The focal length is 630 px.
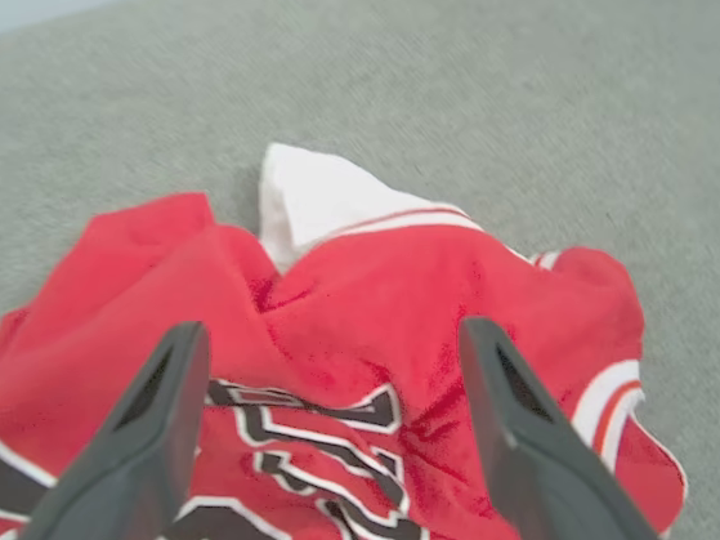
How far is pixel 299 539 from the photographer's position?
0.601 ft

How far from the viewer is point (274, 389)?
0.617 feet

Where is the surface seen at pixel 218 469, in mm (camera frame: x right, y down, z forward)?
(-43, 60, 195)

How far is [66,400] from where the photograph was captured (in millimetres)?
177

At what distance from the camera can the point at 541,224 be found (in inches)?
11.83

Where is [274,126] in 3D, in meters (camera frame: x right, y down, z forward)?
(-0.042, -0.070, 0.306)

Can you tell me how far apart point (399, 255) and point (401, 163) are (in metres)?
0.113

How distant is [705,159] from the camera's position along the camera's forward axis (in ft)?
1.109

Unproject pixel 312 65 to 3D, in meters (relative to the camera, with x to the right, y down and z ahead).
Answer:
(-0.026, -0.109, 0.330)

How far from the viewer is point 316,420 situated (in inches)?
7.61

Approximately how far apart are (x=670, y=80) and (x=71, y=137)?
1.069 feet

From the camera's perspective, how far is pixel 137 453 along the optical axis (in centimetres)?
7.6

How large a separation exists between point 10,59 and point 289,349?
0.811 feet

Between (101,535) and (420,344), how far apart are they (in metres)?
0.139

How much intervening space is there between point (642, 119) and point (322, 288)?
0.239m

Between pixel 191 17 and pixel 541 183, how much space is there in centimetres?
21.3

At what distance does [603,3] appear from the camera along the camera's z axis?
0.386 meters

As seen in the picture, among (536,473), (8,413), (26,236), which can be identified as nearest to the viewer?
(536,473)

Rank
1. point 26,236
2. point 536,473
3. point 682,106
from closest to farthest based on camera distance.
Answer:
point 536,473 < point 26,236 < point 682,106

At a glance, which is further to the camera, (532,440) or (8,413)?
(8,413)

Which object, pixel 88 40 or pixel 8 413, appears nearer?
pixel 8 413

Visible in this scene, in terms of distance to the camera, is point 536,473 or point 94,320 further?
point 94,320

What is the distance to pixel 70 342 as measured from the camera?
186 mm
